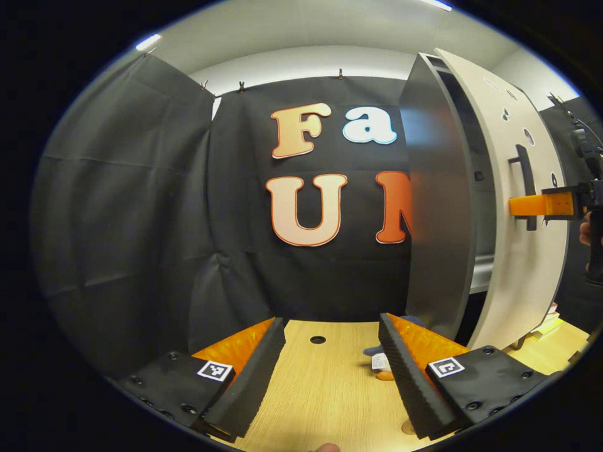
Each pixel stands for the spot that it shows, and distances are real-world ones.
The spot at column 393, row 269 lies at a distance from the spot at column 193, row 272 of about 769 mm.
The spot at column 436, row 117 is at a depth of 301 mm.
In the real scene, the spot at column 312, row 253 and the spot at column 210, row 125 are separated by 846 mm, point to point.
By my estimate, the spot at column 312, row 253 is 781 mm from the camera.
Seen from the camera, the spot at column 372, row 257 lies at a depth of 721 mm.
